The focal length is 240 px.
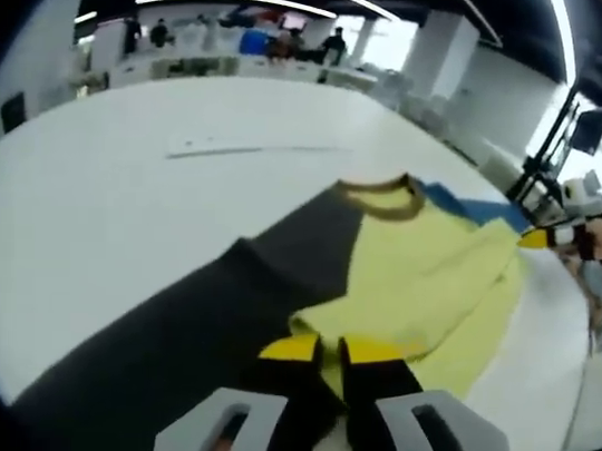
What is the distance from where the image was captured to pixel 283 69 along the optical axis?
182.6 cm

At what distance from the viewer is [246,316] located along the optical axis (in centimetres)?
13.9

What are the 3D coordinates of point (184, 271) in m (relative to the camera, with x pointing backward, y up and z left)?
(-0.154, -0.031, 0.085)

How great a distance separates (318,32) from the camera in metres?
3.89

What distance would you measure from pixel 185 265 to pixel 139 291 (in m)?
0.04

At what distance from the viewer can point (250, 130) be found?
1.147 feet

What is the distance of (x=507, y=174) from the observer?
127.8cm

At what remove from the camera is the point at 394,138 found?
0.50 meters

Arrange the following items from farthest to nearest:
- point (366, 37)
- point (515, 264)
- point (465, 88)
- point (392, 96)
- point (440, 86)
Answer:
point (366, 37) > point (465, 88) > point (440, 86) > point (392, 96) > point (515, 264)

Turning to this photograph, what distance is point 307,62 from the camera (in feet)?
6.09

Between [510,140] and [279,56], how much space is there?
3.95 meters

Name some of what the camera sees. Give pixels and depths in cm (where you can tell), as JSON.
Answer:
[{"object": "table", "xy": [97, 197]}, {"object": "garment", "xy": [421, 275], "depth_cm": 18.6}, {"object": "dark grey sleeve", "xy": [186, 320], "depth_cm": 12.7}, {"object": "thin pale strip", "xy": [253, 147], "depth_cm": 30.6}]

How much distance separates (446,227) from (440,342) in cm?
17.1

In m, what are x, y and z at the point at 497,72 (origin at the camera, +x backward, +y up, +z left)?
(-2.513, 2.952, -3.482)

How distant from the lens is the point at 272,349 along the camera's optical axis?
98 mm

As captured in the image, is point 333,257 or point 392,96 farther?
point 392,96

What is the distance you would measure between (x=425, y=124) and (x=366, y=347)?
11.496 feet

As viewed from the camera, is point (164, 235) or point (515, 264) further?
point (515, 264)
